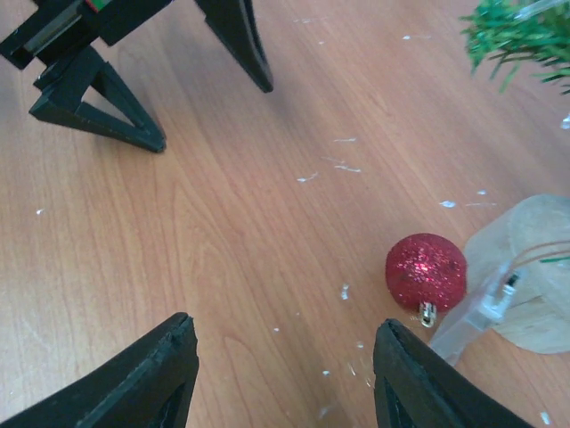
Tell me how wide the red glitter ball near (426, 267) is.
4.5 cm

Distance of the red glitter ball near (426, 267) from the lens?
20.0 cm

